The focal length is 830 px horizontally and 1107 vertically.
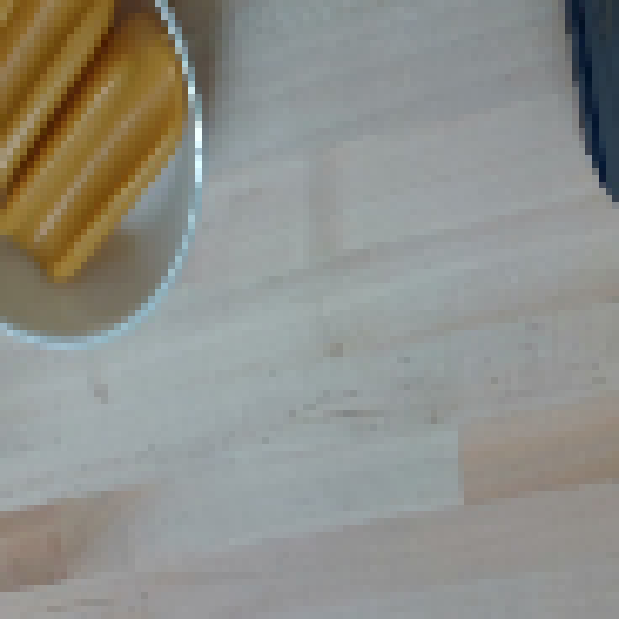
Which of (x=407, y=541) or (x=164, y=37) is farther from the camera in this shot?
(x=407, y=541)

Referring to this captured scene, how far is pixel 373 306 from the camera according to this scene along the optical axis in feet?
1.180

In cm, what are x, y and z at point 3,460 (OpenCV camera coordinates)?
(-14.2, 5.2, 38.1)

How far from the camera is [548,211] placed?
1.140 ft

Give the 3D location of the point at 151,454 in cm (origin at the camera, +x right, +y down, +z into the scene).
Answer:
(-7.3, 5.0, 38.2)

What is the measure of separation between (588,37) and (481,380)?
0.120 m

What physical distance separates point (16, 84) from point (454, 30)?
6.30 inches

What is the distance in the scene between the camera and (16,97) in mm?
280

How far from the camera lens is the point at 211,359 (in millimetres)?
366

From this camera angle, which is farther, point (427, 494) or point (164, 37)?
point (427, 494)

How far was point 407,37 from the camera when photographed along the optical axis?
320 millimetres

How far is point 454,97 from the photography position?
0.329 metres

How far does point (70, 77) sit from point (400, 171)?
13.3 cm

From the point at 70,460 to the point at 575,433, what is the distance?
23.2 cm

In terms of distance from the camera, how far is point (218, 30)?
316 millimetres

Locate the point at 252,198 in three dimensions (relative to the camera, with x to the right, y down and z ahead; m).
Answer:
(-0.023, -0.034, 0.341)

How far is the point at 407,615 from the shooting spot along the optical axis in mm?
419

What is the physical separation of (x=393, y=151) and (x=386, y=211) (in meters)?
0.020

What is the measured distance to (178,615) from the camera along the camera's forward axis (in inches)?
16.34

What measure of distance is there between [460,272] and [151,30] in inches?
5.95
